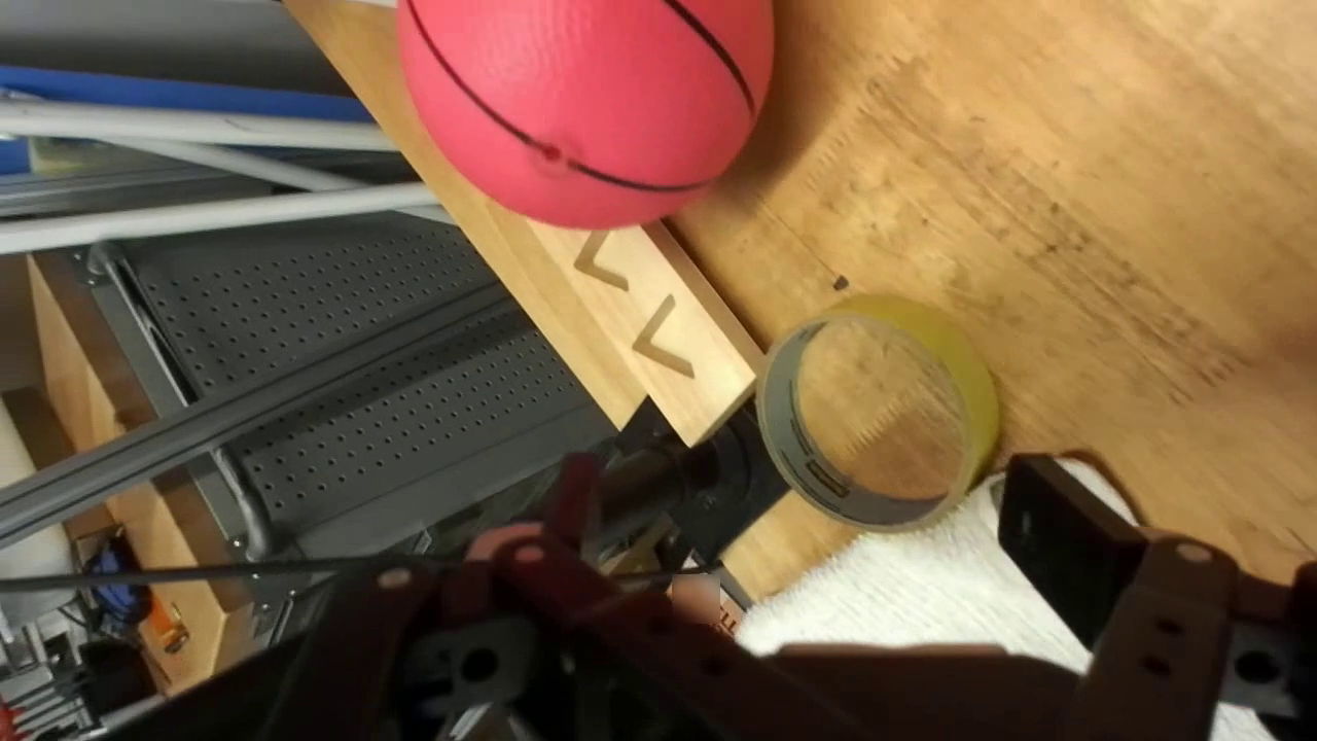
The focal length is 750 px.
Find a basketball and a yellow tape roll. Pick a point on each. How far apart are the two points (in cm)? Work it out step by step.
Basketball: pixel (586, 104), depth ≈ 20.3 cm
Yellow tape roll: pixel (879, 412), depth ≈ 28.4 cm
Offset across the image ≈ 13.4 cm
Depth offset = 28.4 - 20.3 = 8.1 cm
Total distance = sqrt(offset across the image^2 + depth offset^2) = sqrt(13.4^2 + 8.1^2) = 15.7 cm
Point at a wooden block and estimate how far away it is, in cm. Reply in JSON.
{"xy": [670, 328], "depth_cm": 31.4}
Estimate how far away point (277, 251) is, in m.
1.023
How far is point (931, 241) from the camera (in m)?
0.252
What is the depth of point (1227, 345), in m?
0.206
